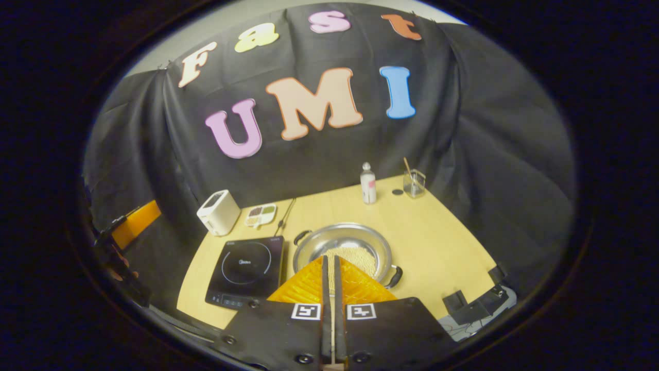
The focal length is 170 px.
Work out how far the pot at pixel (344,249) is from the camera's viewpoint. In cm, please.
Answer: 51.3 centimetres
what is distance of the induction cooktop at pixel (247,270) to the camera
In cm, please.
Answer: 42.5 centimetres
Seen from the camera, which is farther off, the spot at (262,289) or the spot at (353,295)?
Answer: the spot at (262,289)
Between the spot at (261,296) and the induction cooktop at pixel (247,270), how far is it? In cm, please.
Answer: 12.5 centimetres
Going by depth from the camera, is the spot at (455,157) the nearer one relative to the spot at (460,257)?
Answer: no
